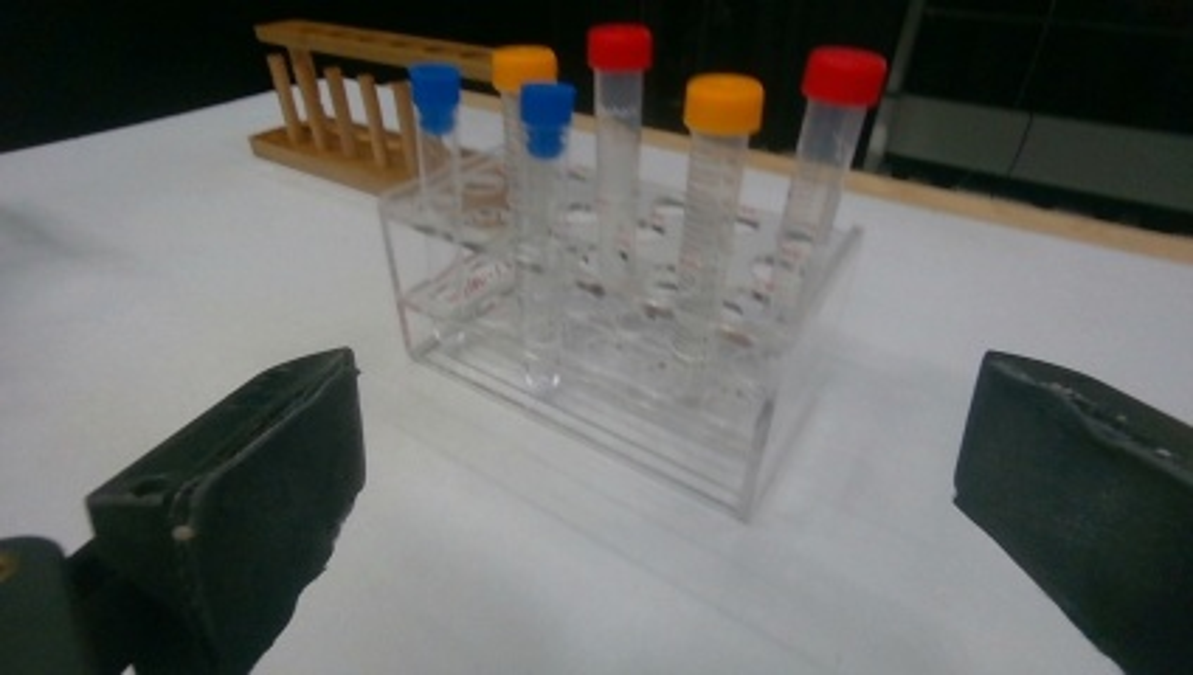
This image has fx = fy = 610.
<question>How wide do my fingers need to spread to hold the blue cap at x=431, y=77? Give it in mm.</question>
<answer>Maybe 14 millimeters.</answer>
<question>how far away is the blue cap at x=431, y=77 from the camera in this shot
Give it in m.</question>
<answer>Its depth is about 0.192 meters.</answer>
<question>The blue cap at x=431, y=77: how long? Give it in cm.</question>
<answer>Maybe 2.2 centimeters.</answer>
